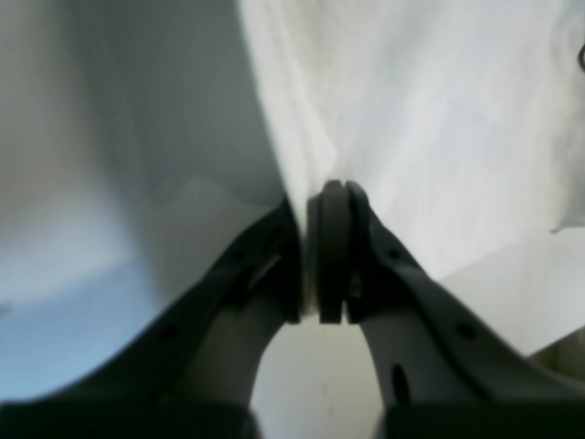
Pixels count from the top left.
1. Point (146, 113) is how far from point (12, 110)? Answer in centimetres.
2.9 cm
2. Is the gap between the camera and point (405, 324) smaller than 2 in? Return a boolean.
False
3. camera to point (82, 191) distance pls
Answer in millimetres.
92 mm
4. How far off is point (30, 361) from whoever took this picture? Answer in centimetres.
9.4 cm
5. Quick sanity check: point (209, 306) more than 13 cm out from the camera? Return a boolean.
False
